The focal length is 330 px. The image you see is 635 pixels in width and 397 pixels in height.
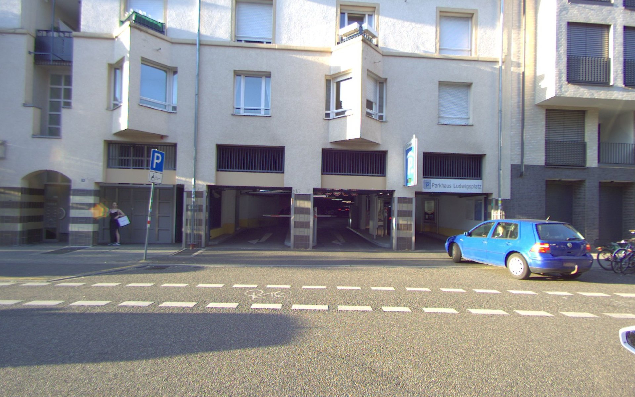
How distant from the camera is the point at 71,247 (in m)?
11.3

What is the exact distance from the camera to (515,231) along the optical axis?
8140mm

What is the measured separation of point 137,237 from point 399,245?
1060 centimetres

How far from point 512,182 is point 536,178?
1.05 metres

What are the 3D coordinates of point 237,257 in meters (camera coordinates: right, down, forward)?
(-2.60, 1.71, 10.30)

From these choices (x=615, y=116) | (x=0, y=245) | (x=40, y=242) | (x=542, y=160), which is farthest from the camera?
(x=615, y=116)

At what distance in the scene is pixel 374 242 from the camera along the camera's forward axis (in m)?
14.2

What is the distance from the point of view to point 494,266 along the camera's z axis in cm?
944

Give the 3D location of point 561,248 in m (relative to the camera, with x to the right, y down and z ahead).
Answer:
(5.60, 1.07, 7.56)

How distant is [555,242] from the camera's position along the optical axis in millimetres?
7530

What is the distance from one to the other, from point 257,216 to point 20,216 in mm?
13391

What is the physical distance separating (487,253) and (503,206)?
5.12 metres

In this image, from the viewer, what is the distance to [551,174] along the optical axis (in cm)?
1323

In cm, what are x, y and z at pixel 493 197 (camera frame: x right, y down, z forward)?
(695, -12, 1301)

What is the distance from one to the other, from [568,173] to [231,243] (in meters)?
14.0

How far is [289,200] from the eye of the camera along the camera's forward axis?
484 inches

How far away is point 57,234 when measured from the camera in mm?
13092

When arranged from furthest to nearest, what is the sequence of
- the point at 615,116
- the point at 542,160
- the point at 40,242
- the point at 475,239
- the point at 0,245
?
the point at 615,116, the point at 542,160, the point at 40,242, the point at 0,245, the point at 475,239

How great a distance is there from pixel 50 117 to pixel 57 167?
3.20 metres

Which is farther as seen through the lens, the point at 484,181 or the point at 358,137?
the point at 484,181

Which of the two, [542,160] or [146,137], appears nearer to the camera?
[146,137]

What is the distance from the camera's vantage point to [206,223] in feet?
40.8

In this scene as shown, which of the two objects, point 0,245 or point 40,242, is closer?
point 0,245
